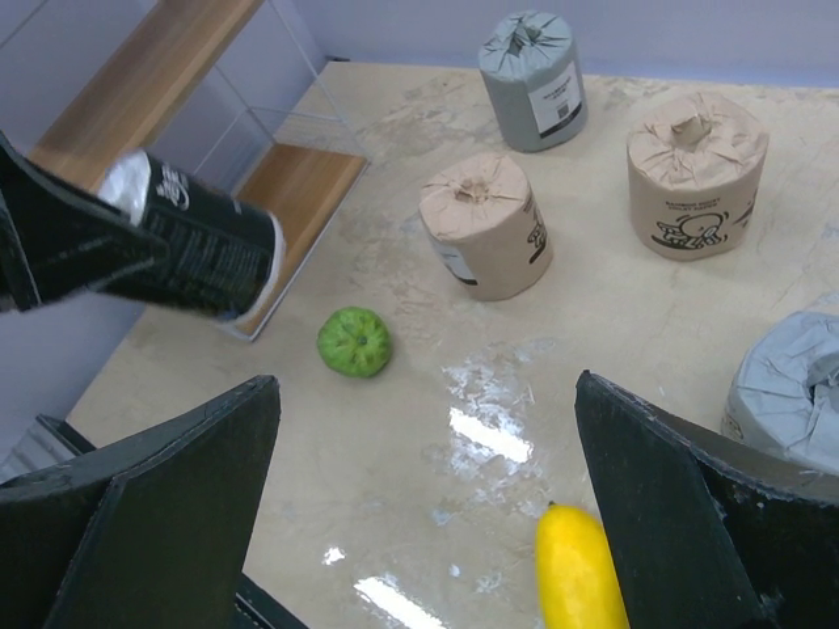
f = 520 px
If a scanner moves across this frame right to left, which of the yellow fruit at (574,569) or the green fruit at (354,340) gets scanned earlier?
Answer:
The yellow fruit.
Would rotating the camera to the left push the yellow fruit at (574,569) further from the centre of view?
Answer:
Yes.
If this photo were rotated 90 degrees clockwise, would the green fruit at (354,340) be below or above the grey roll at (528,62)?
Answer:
Above.
